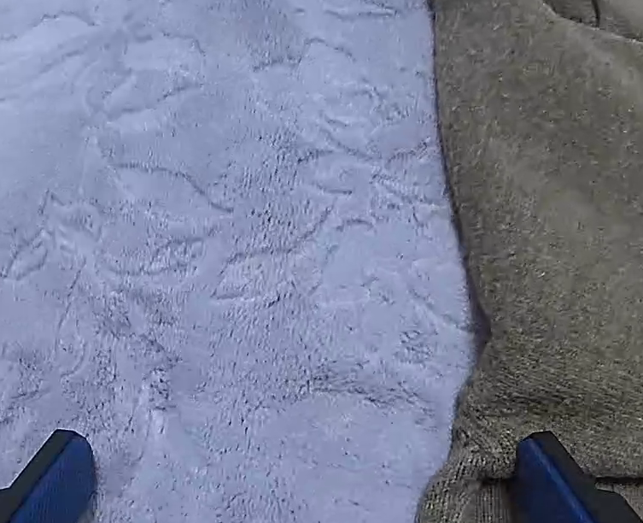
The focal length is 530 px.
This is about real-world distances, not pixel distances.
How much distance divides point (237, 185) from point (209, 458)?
0.07m

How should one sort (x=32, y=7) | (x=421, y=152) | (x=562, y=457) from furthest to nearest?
(x=32, y=7), (x=421, y=152), (x=562, y=457)

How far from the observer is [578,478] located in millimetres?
85

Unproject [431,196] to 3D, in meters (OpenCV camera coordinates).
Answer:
(0.029, -0.017, 0.137)

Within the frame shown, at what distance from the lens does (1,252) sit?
12.9 cm

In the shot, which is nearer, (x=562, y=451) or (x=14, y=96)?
(x=562, y=451)

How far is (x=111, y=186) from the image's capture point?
13.7cm

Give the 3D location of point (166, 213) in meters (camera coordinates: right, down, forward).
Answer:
(-0.040, -0.013, 0.134)

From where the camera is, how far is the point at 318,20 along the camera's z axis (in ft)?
0.53

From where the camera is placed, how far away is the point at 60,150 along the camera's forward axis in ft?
0.47

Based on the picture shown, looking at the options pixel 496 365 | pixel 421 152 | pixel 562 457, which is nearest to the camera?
pixel 562 457

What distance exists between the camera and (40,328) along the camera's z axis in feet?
0.40

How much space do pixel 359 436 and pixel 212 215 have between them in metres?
0.07

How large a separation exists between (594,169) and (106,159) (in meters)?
0.14

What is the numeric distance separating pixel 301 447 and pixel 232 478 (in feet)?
0.06

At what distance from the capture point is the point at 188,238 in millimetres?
131

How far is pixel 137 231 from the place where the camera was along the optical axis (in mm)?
132

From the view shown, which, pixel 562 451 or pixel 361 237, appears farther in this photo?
pixel 361 237

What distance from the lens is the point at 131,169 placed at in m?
0.14

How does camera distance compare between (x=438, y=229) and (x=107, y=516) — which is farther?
(x=438, y=229)

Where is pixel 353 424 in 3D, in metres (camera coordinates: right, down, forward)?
(0.007, 0.036, 0.113)

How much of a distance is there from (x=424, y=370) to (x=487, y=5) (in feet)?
0.38
